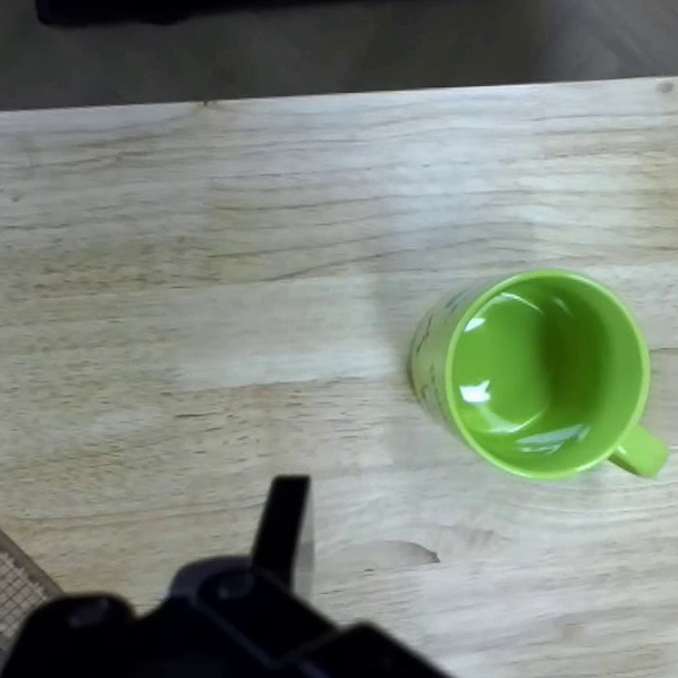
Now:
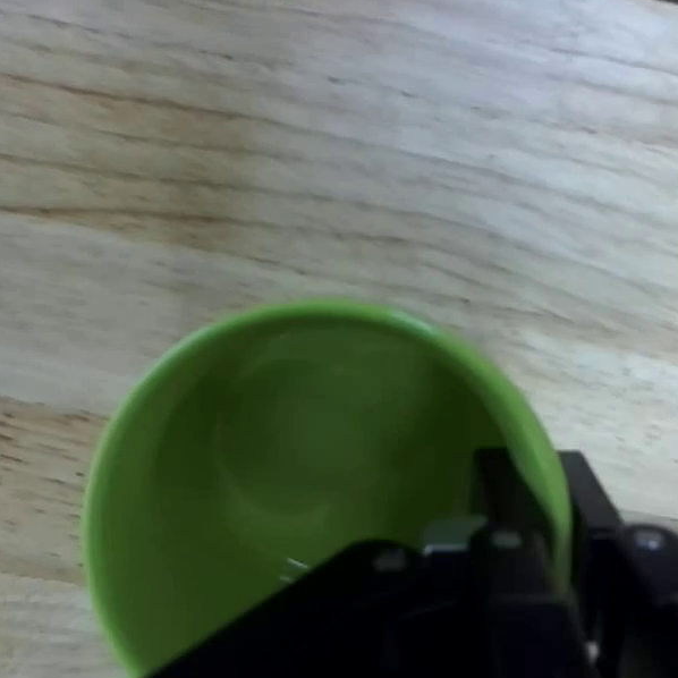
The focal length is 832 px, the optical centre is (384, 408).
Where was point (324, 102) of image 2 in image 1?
[423, 178]
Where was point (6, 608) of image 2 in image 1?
[319, 500]
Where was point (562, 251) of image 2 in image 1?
[565, 222]
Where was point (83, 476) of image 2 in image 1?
[347, 414]
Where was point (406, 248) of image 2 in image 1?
[485, 243]
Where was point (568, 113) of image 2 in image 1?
[549, 150]
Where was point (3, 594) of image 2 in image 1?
[316, 493]
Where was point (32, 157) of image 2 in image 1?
[278, 248]
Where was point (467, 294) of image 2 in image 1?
[522, 258]
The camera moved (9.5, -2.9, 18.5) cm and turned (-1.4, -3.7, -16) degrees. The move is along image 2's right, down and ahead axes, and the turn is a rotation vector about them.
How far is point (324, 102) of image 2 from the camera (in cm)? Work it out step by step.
Match in image 1: (423, 178)
Lens distortion: small
With the camera's turn undone = (423, 178) rotated by (1.4, 3.7, 16) degrees = (543, 182)
Shift in x = 543 - 324 = 219 px
Pixels from centre = 543 - 384 = 159 px
Depth = (focal length * move right - pixels from centre * move ahead) / shift = (832 * 9.5 - 159 * 18.5) / 219 = (7904 - 2941.5) / 219 = 4962.5 / 219 = 22.7 cm
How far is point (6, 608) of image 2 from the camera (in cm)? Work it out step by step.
Match in image 1: (319, 500)
Lens distortion: small
With the camera's turn undone = (319, 500) rotated by (1.4, 3.7, 16) degrees = (352, 466)
Shift in x = 352 - 6 = 346 px
Pixels from centre = 352 - 384 = -32 px
Depth = (focal length * move right - pixels from centre * move ahead) / shift = (832 * 9.5 - (-32) * 18.5) / 346 = (7904 - (-592)) / 346 = 8496 / 346 = 24.6 cm
